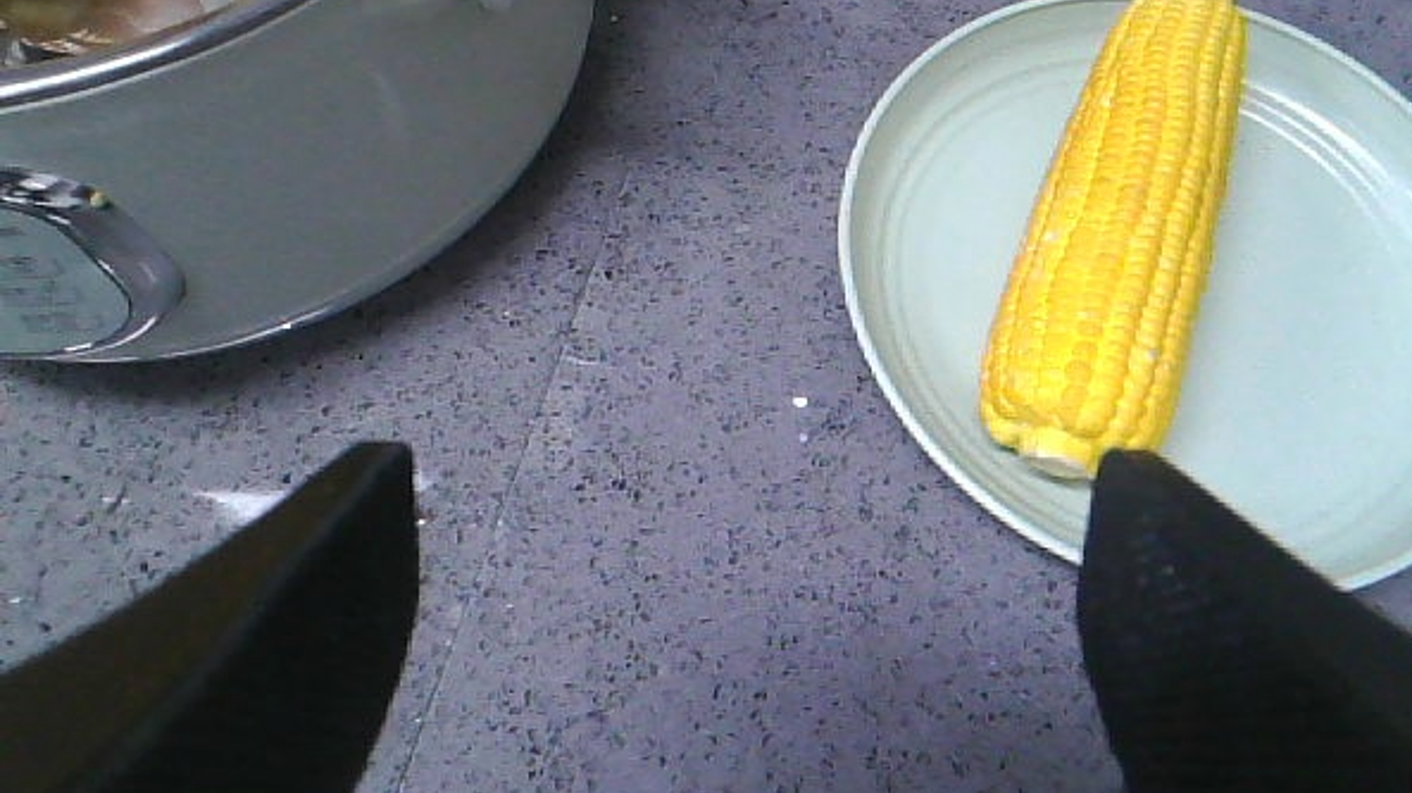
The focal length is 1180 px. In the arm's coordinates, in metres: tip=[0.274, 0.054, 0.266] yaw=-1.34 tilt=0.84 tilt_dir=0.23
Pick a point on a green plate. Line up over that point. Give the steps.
Green plate: pixel (1351, 403)
Where the gripper would land: (742, 721)
Offset right in the picture ≈ 0.173 m
Offset up in the picture ≈ 0.087 m
Picture right, in the arm's axes = (cos(yaw), sin(yaw)) = (cos(-1.34), sin(-1.34)) = (0.229, -0.973)
Picture up, in the arm's axes = (-sin(yaw), cos(yaw)) = (0.973, 0.229)
Move = offset right × picture right + offset up × picture up = 0.173 × (0.229, -0.973) + 0.087 × (0.973, 0.229) = (0.124, -0.148) m
Goal = tip + move = (0.274, 0.054) + (0.124, -0.148) = (0.398, -0.094) m
Distance to move = √(0.124² + (-0.148)²) = 0.193 m
Already lined up (within 0.02 m)? 0.193 ≥ 0.02, so no
